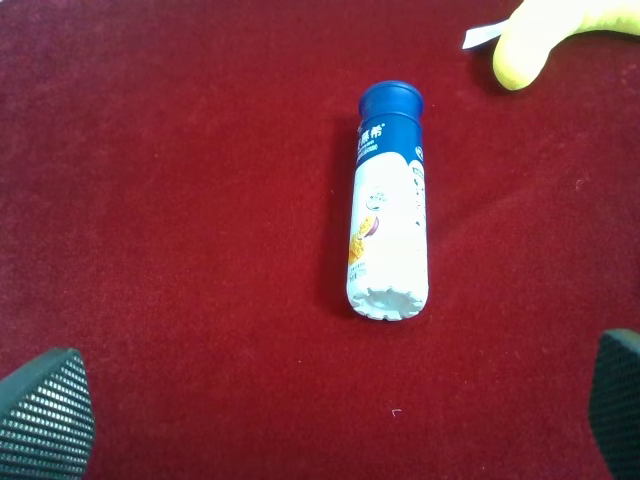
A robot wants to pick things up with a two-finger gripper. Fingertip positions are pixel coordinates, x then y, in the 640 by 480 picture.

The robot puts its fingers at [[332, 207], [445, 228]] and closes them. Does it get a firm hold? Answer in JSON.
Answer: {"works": true}

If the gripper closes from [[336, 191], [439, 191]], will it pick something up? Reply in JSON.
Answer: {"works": true}

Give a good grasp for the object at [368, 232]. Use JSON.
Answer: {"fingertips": [[339, 197], [437, 200]]}

